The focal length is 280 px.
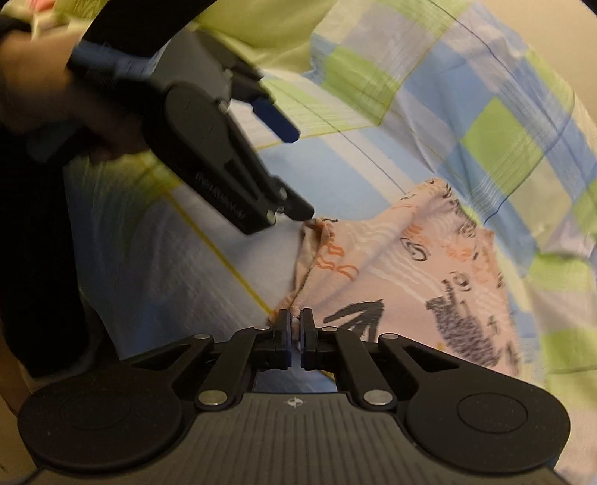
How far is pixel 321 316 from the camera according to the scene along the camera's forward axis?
6.76 inches

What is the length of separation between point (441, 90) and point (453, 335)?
1.594ft

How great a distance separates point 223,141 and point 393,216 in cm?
19.2

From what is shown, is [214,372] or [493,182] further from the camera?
[493,182]

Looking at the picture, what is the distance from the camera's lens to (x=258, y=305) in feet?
0.547

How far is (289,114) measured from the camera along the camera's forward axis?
0.334 metres

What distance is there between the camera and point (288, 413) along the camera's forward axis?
53 mm

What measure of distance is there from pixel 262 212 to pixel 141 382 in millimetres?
101

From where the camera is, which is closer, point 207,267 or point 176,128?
point 176,128

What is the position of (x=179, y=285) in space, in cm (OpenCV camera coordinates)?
(-7.6, 2.0, 16.8)

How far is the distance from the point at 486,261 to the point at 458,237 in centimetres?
6.8

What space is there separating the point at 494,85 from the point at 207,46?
0.565m

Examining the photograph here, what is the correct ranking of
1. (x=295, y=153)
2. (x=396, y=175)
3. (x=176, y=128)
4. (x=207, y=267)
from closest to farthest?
1. (x=176, y=128)
2. (x=207, y=267)
3. (x=295, y=153)
4. (x=396, y=175)

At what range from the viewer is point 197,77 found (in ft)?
0.384

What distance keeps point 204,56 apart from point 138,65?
0.069 metres

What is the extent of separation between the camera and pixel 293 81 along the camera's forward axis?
47.2cm

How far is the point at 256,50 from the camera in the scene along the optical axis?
2.032 feet

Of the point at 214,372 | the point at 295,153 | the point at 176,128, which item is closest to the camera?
the point at 214,372

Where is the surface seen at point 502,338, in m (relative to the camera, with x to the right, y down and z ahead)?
(0.240, 0.100, 0.249)

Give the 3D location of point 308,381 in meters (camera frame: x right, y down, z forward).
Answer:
(0.007, 0.081, 0.163)

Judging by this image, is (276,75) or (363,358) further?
(276,75)

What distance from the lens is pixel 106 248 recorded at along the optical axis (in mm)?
200

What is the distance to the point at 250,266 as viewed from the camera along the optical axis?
0.577 feet
